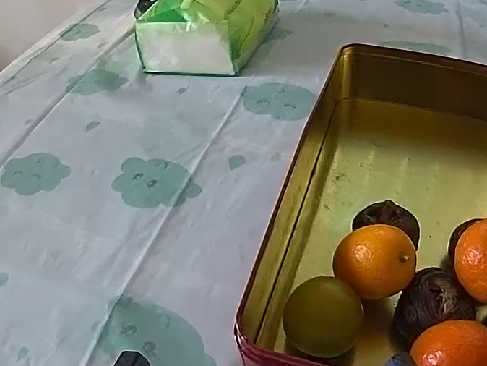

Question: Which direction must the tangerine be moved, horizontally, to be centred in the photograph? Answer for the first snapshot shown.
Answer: Left

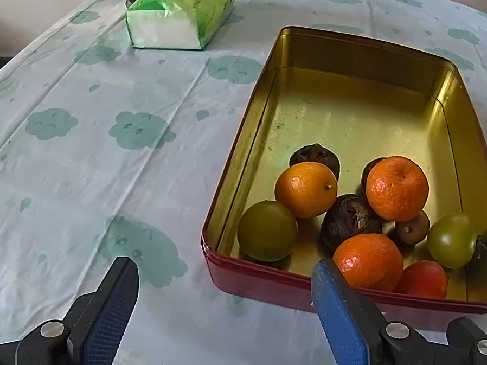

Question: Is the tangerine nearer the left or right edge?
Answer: Right

